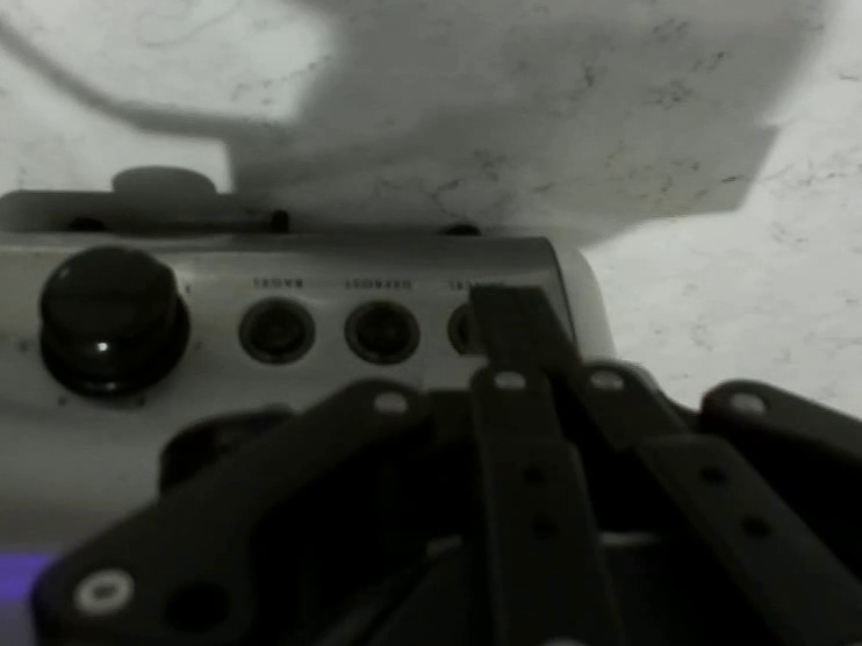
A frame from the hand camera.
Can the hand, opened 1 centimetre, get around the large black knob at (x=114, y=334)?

No

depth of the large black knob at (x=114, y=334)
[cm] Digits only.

16.6

